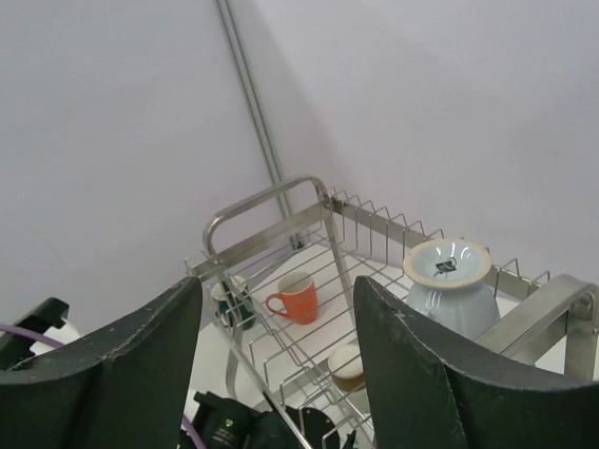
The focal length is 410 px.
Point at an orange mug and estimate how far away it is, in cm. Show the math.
Location: (297, 293)
Endpoints: (287, 317), (306, 273)
Apparent size = sqrt((306 - 287)^2 + (317 - 273)^2) = 48 px
Real size ≈ 10.9 cm
Distance from the camera = focal length * real size / apparent size = 410 * 10.9 / 48 = 93.1 cm
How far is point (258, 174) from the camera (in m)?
1.133
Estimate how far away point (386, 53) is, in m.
0.751
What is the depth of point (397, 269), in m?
1.026
